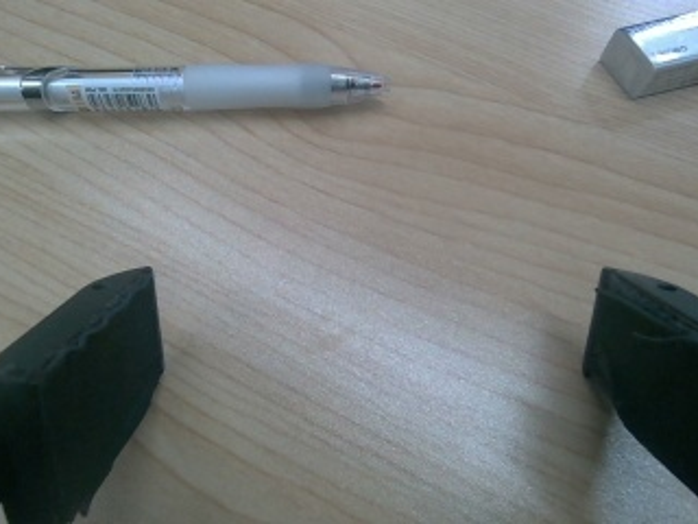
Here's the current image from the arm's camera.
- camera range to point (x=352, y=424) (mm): 94
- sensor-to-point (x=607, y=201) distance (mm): 120
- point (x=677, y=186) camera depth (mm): 123
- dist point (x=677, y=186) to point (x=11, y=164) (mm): 172
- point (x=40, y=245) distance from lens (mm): 109
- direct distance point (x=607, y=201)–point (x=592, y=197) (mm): 4
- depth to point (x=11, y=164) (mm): 120
